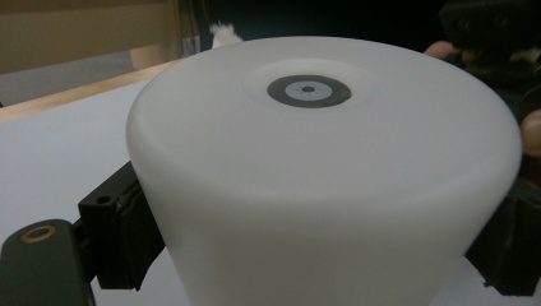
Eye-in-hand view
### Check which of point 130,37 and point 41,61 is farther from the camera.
point 130,37

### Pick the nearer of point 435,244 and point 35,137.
point 435,244

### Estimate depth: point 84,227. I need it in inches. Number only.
2.7

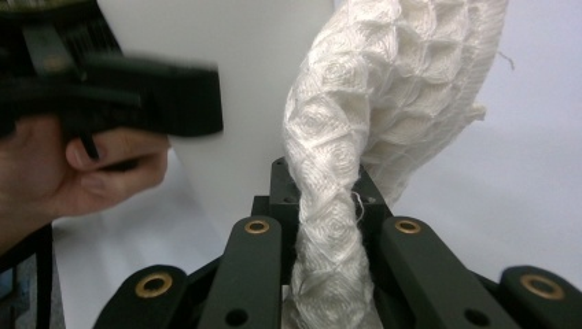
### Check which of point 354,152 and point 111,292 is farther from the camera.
point 111,292

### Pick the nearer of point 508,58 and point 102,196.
point 102,196

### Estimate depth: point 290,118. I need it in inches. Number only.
3.1

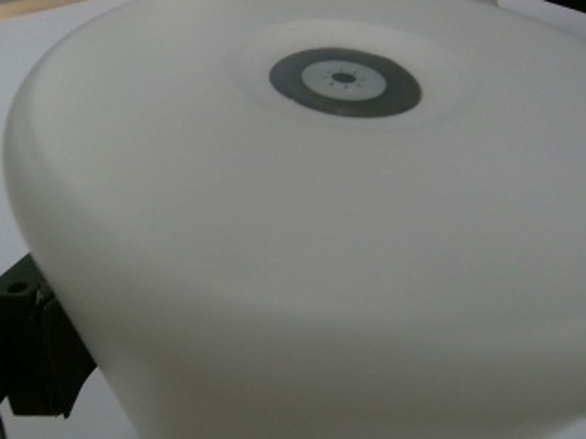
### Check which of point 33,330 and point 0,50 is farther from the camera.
point 0,50

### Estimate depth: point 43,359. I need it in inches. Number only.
2.8

